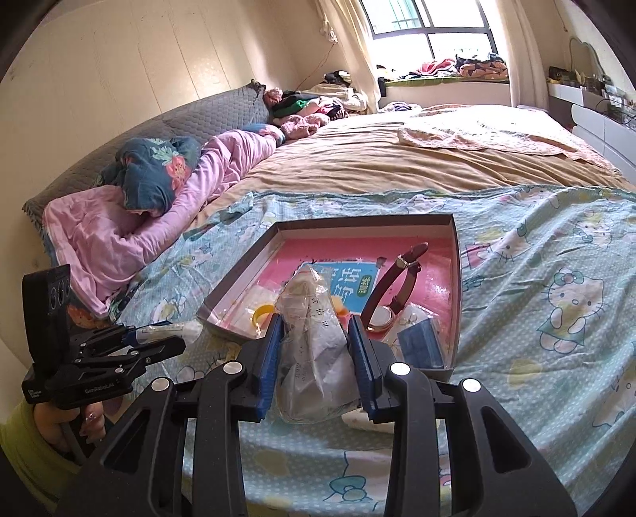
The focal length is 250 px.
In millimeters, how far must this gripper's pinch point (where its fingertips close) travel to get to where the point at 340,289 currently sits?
174

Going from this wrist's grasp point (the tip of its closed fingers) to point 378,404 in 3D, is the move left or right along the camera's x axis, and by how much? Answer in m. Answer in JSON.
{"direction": "right", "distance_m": 0.018}

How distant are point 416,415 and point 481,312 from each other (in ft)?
0.681

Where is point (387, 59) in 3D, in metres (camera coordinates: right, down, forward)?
(0.880, -2.479, 2.130)

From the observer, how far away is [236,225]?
0.604 m

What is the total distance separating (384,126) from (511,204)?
3.142ft

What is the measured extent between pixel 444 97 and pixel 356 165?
2259 mm

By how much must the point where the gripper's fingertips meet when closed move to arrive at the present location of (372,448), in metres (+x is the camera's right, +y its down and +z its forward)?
(0.044, 0.109, 0.017)

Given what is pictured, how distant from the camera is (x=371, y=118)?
1.318 m

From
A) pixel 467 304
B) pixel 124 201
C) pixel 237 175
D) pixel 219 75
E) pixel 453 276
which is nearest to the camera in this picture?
pixel 467 304

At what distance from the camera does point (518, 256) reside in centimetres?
22.2

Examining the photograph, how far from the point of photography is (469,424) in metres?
0.047

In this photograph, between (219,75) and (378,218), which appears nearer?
(378,218)

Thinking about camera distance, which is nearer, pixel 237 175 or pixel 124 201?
pixel 124 201

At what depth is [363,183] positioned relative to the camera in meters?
0.557

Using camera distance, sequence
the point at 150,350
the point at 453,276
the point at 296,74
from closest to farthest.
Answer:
the point at 150,350, the point at 453,276, the point at 296,74

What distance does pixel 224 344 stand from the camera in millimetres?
287

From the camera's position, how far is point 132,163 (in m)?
0.532

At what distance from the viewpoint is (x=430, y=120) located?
0.926 metres

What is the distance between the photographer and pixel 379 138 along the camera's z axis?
877 millimetres

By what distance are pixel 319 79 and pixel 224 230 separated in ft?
8.731

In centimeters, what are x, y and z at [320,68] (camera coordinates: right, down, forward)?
(5.7, -224.4, 218.8)

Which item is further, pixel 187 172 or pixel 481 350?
pixel 187 172

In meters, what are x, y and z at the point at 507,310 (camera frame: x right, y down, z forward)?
(0.193, 0.049, 0.187)

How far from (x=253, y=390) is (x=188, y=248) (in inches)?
23.30

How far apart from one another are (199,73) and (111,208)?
1.769 meters

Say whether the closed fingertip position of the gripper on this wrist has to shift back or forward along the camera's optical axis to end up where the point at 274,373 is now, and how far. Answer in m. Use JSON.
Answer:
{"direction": "back", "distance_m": 0.038}
